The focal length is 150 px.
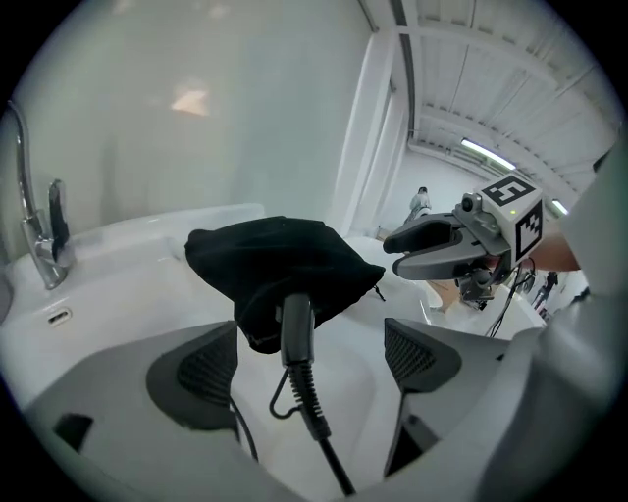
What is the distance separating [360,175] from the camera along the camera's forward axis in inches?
41.36

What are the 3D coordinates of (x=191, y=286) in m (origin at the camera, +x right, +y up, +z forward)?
(-0.215, -0.065, 0.214)

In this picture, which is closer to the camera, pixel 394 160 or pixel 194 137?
pixel 194 137

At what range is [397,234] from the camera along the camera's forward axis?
7.07 inches

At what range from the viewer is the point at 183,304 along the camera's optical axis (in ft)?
0.68

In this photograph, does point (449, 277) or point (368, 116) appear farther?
point (368, 116)

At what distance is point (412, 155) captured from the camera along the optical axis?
267.9 cm

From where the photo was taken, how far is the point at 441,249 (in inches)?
5.15

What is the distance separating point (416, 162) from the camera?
8.790ft

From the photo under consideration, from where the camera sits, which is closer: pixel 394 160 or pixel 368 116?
pixel 368 116

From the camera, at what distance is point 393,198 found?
9.951 ft

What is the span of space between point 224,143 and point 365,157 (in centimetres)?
98.9

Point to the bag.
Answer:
(275, 264)

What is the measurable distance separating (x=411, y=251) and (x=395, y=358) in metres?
0.14

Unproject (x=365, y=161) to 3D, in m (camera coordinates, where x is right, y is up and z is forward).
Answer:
(0.395, 0.684, 1.010)

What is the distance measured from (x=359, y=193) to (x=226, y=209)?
110.8 centimetres

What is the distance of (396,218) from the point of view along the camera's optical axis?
10.151ft

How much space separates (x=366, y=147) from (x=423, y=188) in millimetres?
2613
